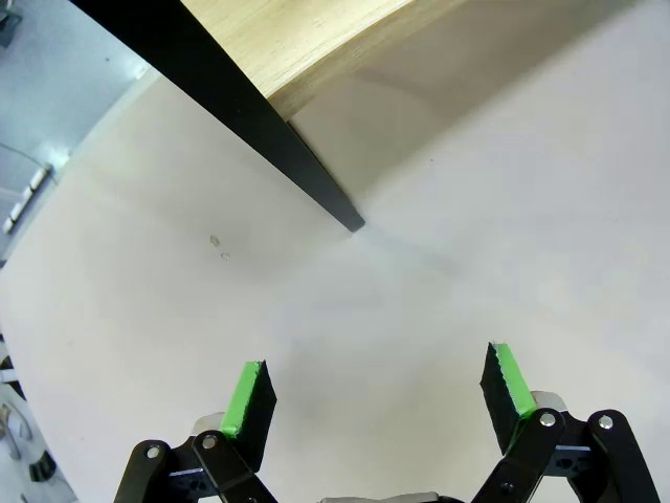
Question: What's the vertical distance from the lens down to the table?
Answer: 237 mm

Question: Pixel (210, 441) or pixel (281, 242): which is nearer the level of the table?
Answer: pixel (281, 242)

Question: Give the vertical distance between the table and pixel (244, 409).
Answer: 135 mm

